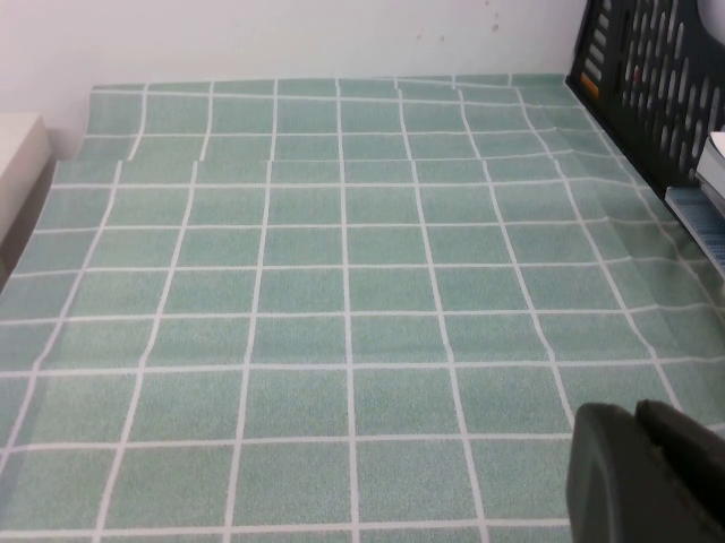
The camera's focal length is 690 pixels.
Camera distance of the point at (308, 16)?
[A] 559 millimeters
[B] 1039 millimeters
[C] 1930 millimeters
A
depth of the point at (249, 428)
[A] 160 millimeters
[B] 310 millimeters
B
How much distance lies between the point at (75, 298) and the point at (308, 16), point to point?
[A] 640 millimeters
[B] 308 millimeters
B
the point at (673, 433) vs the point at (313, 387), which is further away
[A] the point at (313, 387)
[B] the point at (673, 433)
A
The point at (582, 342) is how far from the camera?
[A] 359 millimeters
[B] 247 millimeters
A
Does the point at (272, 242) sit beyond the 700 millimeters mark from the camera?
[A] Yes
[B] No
B
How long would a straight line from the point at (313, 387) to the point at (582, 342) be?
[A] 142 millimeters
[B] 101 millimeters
A
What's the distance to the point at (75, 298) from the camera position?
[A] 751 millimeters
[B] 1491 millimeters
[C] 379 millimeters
C
